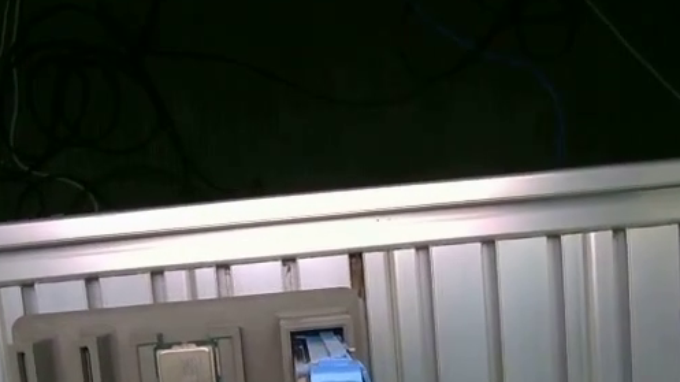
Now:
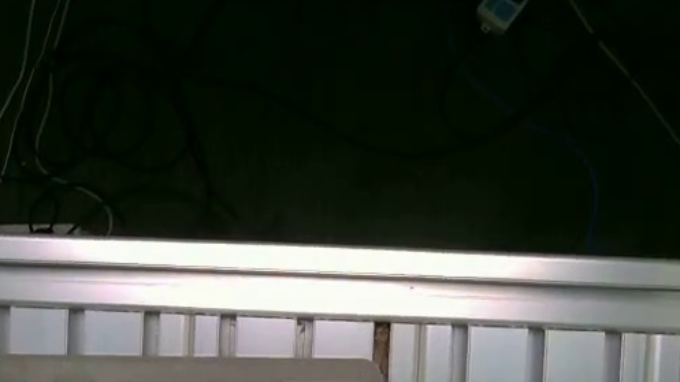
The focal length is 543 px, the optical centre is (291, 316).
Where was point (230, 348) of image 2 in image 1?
[228, 291]
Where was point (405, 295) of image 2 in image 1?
[373, 227]
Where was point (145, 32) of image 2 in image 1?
[101, 14]
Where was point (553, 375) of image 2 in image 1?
[506, 280]
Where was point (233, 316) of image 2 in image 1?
[227, 266]
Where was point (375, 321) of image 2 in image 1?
[349, 253]
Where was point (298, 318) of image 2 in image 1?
[283, 259]
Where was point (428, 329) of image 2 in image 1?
[395, 254]
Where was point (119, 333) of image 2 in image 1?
[131, 292]
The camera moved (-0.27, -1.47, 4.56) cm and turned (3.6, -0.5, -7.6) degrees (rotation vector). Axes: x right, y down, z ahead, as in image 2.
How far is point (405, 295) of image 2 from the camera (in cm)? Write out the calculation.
Match in image 1: (373, 227)
Lens distortion: small
Without the rotation = (373, 227) rotated by (-3.6, 0.5, 7.6) degrees = (386, 273)
Parallax in y = 273 - 295 = -22 px
Pixels from centre = 273 - 316 = -43 px
Depth = (focal length · move down - pixels from centre · move ahead) / parallax = (543 · (-1.47) - (-43) · 4.56) / (-22) = (-798.21 - (-196.08)) / (-22) = -602.13 / (-22) = 27.4 cm
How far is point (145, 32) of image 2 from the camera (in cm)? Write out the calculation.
Match in image 1: (101, 14)
Lens distortion: small
Without the rotation = (101, 14) rotated by (-3.6, 0.5, 7.6) degrees = (150, 37)
Parallax in x = 150 - 145 = 5 px, too small to triangulate
Depth ≈ 110.8 cm
